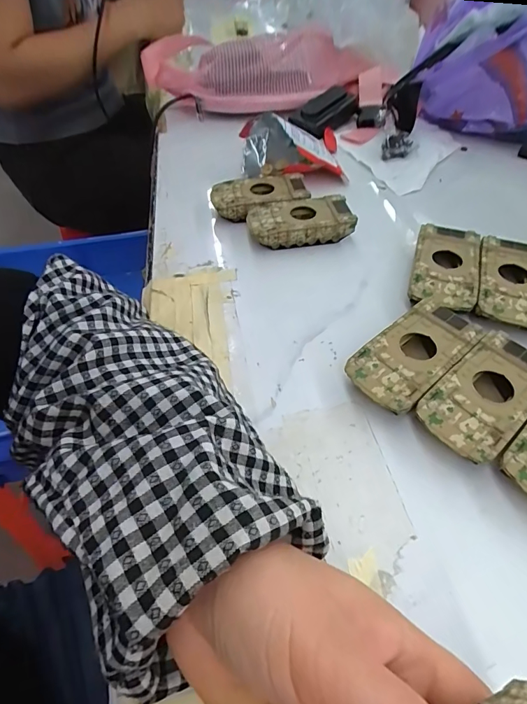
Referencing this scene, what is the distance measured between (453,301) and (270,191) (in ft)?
0.70

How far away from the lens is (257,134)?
463 millimetres

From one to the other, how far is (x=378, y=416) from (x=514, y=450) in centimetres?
7.7

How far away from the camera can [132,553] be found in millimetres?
138

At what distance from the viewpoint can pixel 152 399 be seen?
0.640 feet

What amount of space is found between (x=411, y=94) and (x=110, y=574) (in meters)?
0.58

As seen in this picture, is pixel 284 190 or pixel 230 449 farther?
pixel 284 190

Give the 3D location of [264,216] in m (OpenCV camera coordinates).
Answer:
(0.001, -0.128, 0.387)

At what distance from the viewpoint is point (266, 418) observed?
27.1 centimetres

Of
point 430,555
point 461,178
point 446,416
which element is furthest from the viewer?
point 461,178

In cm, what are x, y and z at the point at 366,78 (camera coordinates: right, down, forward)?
(14.3, -37.9, 56.7)

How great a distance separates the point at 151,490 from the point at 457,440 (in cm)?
17.6

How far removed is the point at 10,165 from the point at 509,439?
1.00m

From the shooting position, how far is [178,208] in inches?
17.26

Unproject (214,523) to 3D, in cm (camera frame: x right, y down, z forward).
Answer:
(-1.6, 5.8, 13.8)

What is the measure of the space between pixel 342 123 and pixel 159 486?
0.56m

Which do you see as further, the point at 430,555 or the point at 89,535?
the point at 430,555

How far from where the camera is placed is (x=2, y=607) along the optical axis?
1.184 ft

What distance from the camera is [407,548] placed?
0.718ft

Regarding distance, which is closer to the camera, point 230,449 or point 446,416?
point 230,449

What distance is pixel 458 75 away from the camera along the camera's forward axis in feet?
1.63

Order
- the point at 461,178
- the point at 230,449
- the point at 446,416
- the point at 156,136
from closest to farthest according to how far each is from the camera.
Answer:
the point at 230,449 → the point at 446,416 → the point at 461,178 → the point at 156,136

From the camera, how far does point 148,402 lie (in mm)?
195
